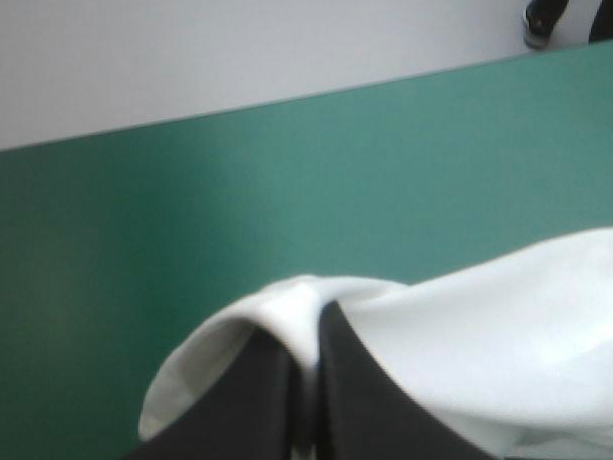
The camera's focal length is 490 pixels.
The scene depth at the surface at column 143, row 225 is 22 in.
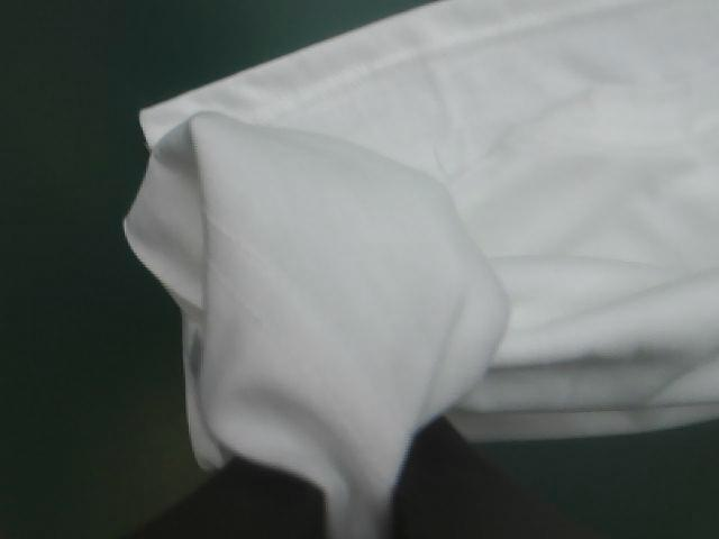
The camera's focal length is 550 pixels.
The scene depth at the surface at column 545, row 64 is 9 in.
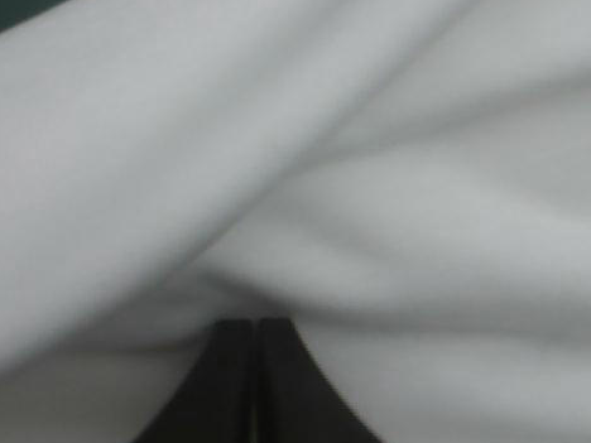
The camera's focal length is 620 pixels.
The scene depth at the surface at column 114, row 357 is 5 in.
